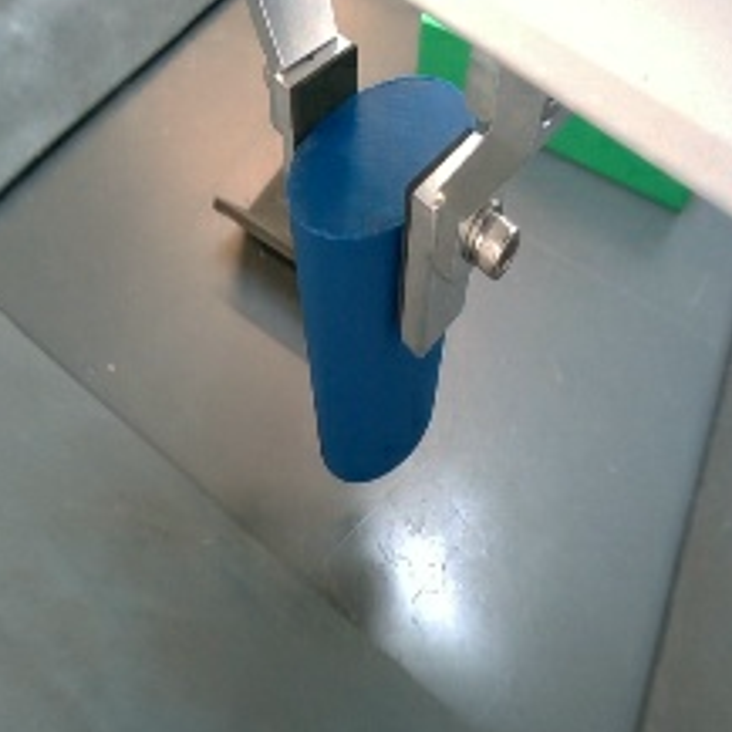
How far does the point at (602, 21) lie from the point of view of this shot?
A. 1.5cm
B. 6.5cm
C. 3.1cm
B
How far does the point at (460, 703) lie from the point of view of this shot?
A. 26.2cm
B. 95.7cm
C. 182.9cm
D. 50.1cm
A
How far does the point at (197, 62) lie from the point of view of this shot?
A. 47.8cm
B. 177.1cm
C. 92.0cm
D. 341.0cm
A
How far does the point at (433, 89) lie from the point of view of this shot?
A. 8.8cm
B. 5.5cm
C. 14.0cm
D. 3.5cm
C
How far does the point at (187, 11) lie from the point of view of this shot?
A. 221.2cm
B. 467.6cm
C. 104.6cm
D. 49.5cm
D
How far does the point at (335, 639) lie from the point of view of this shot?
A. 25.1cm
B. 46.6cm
A
